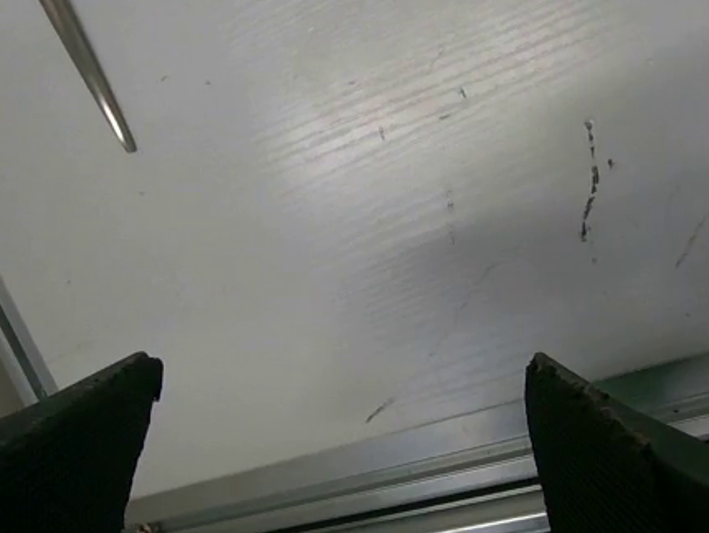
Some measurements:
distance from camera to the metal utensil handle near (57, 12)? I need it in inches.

10.4 in

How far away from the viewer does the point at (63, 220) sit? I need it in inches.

11.5 in

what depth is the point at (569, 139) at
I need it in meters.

0.218 m

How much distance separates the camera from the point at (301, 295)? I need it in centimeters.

26.4 cm

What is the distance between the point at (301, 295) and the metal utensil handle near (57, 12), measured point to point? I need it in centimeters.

15.0 cm

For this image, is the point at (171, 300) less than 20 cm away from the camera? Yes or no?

no

